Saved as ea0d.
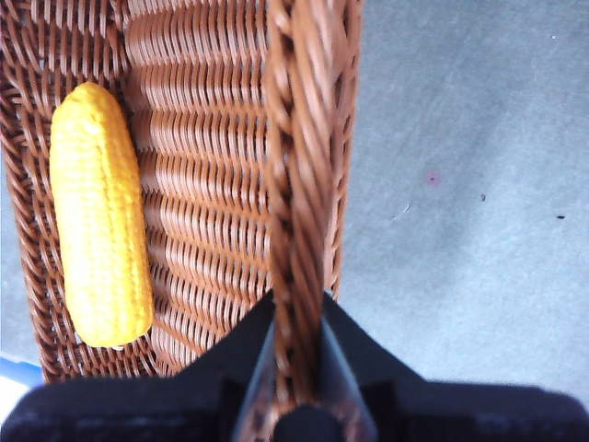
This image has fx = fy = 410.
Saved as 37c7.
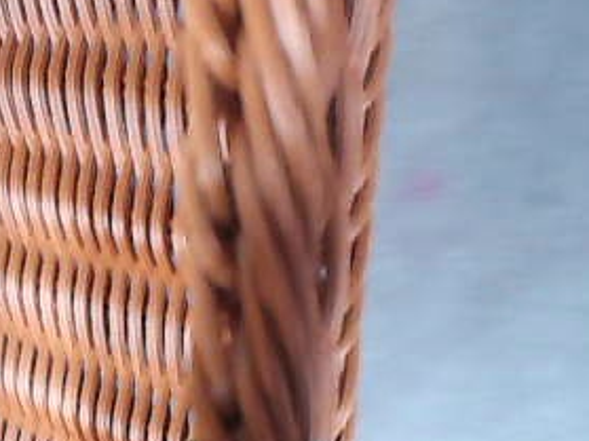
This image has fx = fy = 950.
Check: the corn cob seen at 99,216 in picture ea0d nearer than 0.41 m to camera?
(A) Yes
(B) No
A
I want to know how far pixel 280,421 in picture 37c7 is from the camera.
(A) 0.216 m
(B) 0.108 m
B
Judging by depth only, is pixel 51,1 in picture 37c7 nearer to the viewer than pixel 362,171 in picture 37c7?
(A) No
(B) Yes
A
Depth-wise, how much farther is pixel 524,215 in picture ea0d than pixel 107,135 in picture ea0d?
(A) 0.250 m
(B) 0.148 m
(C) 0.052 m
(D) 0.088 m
D
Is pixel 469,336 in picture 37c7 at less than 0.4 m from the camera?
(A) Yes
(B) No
A
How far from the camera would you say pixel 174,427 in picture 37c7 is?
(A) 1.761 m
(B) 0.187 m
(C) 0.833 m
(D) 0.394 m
B
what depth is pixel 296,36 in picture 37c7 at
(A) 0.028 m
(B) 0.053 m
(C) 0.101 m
C
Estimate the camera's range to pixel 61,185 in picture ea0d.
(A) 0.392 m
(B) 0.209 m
B
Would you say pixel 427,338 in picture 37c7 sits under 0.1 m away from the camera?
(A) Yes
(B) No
B
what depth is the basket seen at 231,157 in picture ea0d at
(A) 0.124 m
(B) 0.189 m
B
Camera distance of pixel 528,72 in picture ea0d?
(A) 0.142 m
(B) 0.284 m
B
